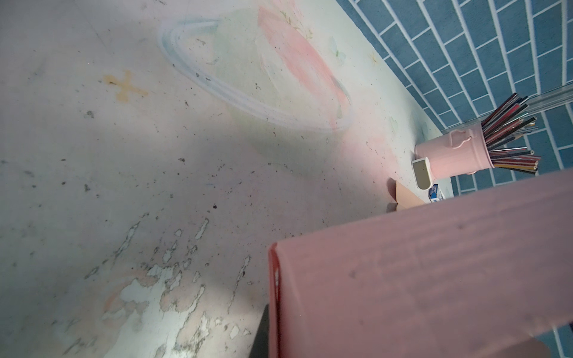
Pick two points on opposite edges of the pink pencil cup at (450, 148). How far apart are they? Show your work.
Physical size ≈ 8.7 cm
Edge pixels: (446, 134), (458, 174)
Size in pixels = √((458 − 446)² + (174 − 134)²) = 42 px
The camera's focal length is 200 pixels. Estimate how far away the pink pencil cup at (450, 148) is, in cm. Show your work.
Distance from the camera = focal length × physical size / size in pixels = 200 × 8.7 / 42 = 41.4 cm
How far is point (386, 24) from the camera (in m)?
0.437
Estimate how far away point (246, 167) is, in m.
0.189
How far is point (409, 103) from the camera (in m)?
0.527
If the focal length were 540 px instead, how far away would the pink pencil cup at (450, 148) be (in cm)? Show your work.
Distance from the camera = focal length × physical size / size in pixels = 540 × 8.7 / 42 = 111.9 cm
